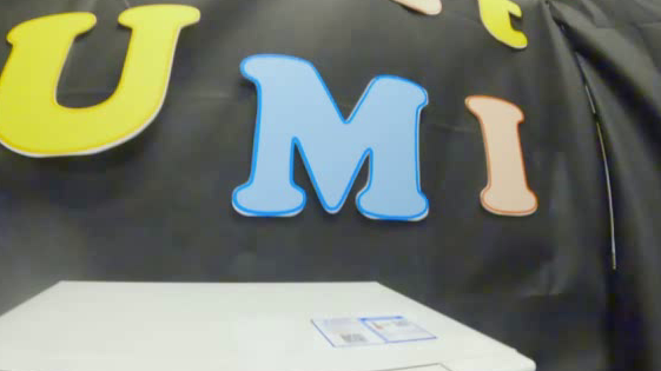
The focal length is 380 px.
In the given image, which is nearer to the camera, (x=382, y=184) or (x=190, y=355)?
(x=190, y=355)

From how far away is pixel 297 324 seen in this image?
28.6 cm

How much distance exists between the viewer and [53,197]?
0.45 m

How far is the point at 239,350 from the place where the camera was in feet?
0.73

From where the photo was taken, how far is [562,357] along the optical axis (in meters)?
0.75

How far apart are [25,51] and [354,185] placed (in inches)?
25.58

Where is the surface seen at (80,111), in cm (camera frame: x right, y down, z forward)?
(-36.9, -15.4, 47.9)

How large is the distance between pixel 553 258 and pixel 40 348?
0.97 metres

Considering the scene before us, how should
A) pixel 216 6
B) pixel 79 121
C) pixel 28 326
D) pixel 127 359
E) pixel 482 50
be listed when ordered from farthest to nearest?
pixel 482 50, pixel 216 6, pixel 79 121, pixel 28 326, pixel 127 359

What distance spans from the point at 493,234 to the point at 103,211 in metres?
0.72

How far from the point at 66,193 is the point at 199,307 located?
32.5cm

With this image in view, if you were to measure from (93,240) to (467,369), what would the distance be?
0.51 m

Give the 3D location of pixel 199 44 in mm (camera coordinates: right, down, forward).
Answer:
(-212, -291, 588)

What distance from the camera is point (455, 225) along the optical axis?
705 millimetres

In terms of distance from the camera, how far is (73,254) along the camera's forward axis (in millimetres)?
447

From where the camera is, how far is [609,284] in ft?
2.89

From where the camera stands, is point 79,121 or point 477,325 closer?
point 79,121

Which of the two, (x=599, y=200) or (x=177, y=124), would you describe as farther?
(x=599, y=200)

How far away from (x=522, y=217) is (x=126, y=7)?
36.98 inches

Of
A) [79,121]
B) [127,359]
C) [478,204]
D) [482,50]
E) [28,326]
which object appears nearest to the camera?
[127,359]

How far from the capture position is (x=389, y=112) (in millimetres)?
707

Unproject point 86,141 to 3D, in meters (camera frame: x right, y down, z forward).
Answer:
(-0.353, -0.095, 0.476)

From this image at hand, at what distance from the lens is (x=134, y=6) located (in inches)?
21.97
